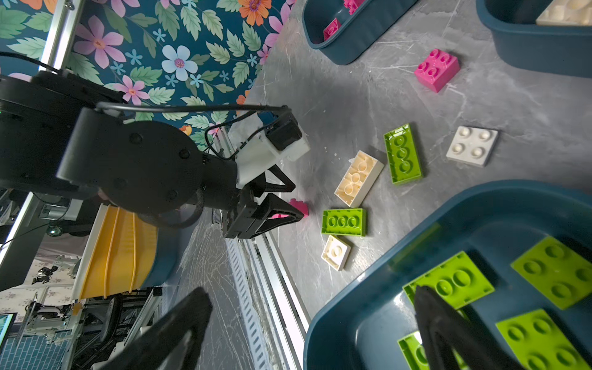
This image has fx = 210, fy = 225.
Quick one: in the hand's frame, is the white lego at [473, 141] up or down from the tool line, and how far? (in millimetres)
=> You'd move 28 mm up.
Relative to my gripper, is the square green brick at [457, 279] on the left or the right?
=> Right for the square green brick at [457, 279].
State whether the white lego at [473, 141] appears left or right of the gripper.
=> Right, I think.
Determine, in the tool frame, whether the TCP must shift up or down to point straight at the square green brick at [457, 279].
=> Move the gripper down.
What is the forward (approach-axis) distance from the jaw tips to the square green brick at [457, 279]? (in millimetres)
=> Roughly 59 mm.
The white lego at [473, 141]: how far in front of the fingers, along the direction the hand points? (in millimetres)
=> 127 mm forward.
